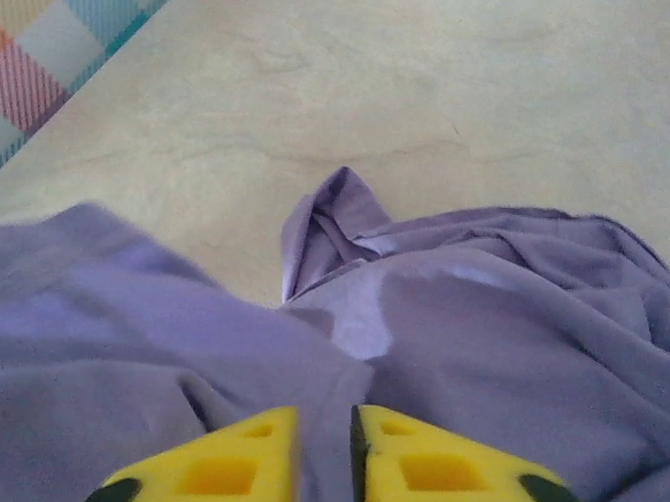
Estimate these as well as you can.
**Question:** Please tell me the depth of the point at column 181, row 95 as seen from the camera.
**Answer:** 53.1 centimetres

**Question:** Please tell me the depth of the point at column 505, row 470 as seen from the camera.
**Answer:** 6.6 centimetres

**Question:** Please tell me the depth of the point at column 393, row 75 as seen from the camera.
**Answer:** 43.7 centimetres

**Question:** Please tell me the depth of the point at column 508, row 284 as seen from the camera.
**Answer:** 23.4 centimetres

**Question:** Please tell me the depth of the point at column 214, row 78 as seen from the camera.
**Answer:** 52.6 centimetres

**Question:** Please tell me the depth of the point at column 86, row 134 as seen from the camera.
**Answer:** 55.6 centimetres

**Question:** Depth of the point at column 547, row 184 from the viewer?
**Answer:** 33.5 centimetres

